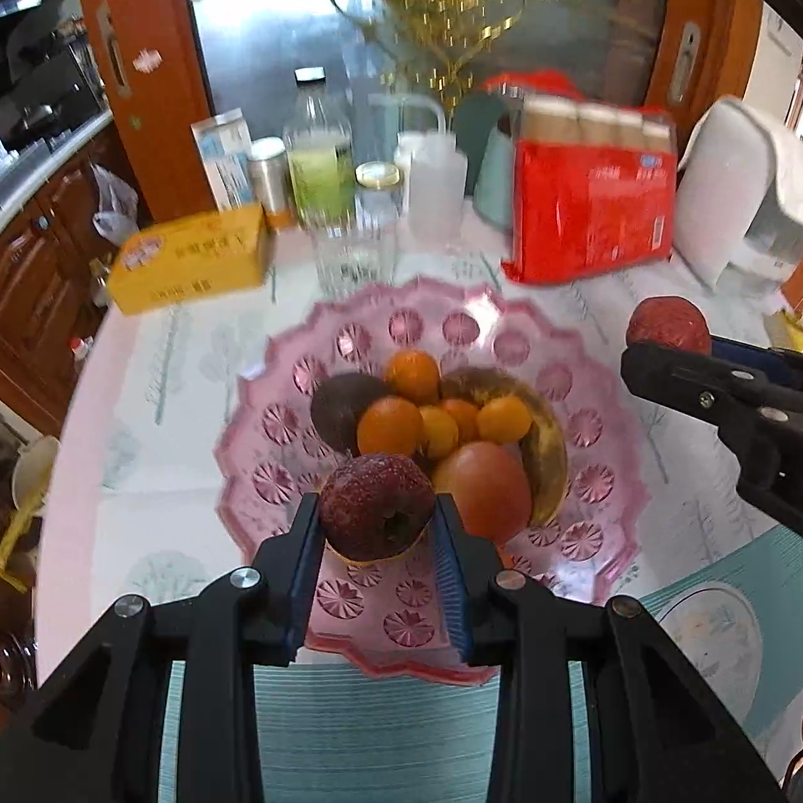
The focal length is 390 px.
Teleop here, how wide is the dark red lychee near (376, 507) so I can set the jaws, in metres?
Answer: 0.03 metres
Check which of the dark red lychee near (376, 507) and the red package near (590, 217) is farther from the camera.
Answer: The red package
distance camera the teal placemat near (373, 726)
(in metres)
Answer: 0.20 metres
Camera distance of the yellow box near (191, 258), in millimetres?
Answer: 356 millimetres
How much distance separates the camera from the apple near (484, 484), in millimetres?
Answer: 215 millimetres
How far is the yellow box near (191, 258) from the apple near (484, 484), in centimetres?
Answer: 35 centimetres
